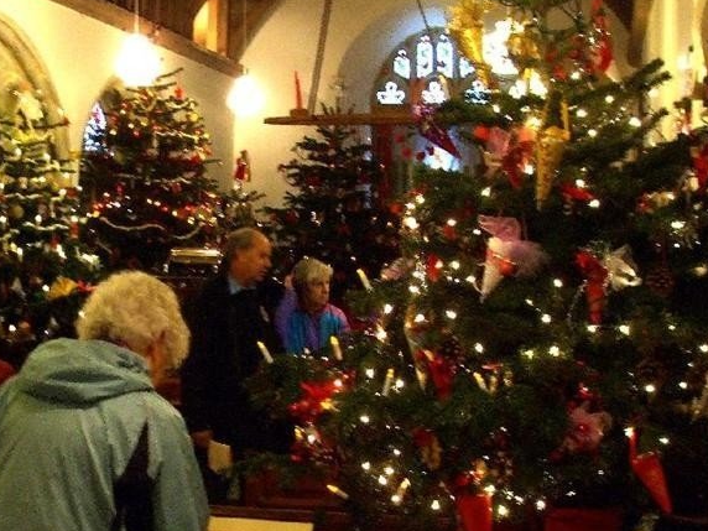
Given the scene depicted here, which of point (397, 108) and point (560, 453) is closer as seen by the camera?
point (560, 453)

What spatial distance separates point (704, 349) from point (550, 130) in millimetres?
651

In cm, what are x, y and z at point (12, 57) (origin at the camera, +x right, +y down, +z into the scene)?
(-256, -157, 1022)

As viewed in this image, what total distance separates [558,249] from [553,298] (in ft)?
0.67

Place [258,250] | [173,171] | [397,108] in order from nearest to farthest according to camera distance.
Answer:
[258,250], [173,171], [397,108]

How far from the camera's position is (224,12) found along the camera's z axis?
16.0 meters

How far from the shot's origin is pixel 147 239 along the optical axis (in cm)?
1092

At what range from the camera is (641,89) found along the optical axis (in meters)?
3.72

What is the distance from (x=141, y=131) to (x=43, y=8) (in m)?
1.24

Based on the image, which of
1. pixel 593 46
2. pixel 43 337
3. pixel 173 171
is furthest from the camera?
pixel 173 171

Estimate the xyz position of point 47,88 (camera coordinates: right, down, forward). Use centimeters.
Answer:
(-236, -137, 1046)

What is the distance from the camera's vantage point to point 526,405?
10.6 feet

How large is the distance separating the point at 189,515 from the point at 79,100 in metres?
9.24

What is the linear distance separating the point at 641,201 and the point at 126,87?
8.10 meters

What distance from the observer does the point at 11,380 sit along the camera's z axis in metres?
2.54

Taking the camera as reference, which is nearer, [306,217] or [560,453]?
[560,453]

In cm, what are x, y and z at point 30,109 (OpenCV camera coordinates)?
(-245, -118, 1027)

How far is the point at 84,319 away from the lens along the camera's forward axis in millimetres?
2564

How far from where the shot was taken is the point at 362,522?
349 centimetres

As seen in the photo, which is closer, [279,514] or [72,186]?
[279,514]

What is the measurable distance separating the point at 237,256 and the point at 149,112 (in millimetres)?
6297

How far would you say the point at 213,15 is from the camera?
15.7 m

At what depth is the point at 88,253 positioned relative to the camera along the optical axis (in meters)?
8.79
